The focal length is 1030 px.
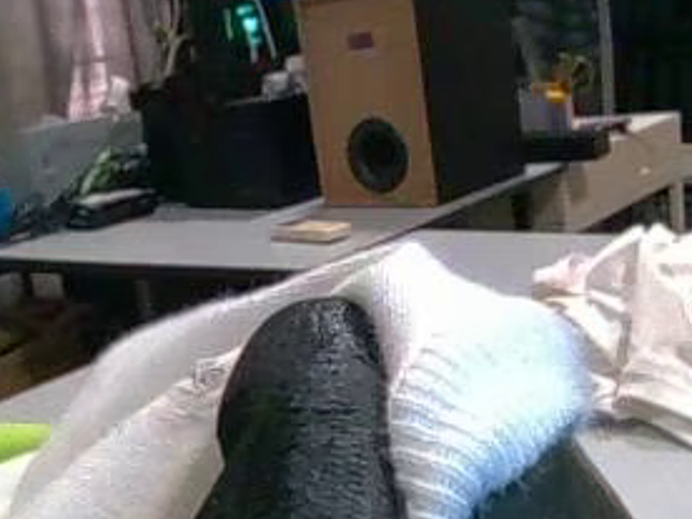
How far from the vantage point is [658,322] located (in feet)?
2.342

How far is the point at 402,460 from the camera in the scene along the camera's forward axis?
6.4 cm

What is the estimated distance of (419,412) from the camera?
0.067 meters

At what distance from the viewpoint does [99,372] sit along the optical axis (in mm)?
130

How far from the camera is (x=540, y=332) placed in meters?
0.081

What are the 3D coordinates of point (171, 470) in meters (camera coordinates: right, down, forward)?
(-0.017, 0.020, 0.095)

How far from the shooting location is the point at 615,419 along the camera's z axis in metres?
0.699

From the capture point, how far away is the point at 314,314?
8.4cm

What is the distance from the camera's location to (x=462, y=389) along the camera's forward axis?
0.228 ft

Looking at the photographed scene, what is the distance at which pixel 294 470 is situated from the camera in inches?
2.48

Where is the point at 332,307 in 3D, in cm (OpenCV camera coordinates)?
(-0.1, 0.4, 8.4)

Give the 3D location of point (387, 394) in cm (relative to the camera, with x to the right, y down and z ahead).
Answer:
(0.3, 0.9, 7.0)
